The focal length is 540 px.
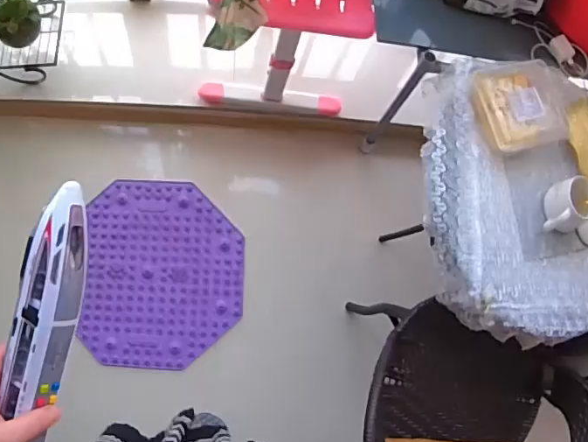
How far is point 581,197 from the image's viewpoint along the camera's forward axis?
0.948 metres

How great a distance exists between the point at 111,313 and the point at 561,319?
1.083 meters

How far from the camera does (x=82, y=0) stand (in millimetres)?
1459

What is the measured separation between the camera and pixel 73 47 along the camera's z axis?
1.744 meters

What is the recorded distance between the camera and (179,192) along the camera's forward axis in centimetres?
147.2

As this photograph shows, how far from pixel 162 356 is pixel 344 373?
494mm

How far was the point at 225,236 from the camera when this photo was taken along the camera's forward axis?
1.470m

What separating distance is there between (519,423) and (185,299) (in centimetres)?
91.7

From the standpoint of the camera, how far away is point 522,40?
120.9 cm

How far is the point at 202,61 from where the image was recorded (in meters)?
2.008

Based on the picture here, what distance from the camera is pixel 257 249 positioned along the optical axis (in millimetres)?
1753

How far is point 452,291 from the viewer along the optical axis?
1.002 m

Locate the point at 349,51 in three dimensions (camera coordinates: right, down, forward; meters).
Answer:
(0.219, -0.597, 1.875)

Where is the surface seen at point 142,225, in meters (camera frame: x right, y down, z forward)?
(-0.415, 0.014, 1.443)

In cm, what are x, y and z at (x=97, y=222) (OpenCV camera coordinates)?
(-53.1, 0.8, 139.9)
